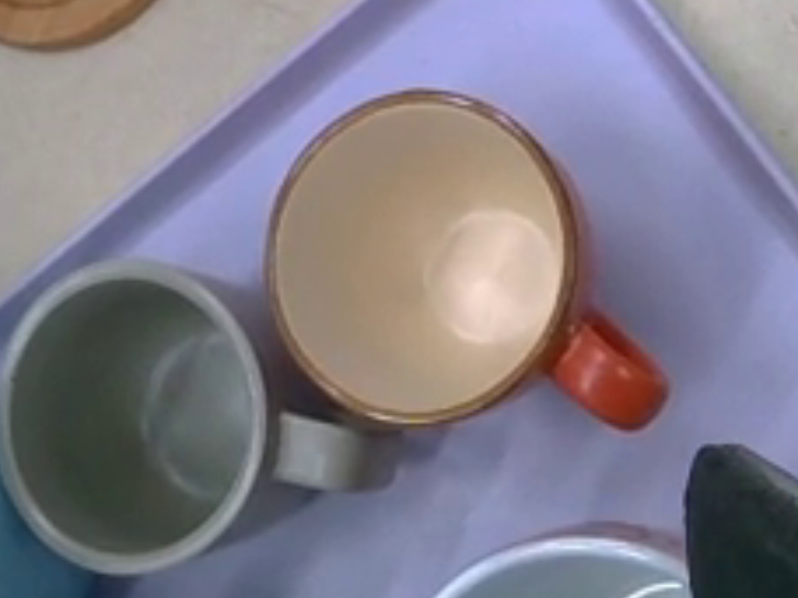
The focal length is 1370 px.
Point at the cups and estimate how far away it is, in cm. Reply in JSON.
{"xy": [425, 260], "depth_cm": 30.8}
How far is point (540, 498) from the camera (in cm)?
30.5
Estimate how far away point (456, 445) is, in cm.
31.4
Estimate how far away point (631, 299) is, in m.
0.30
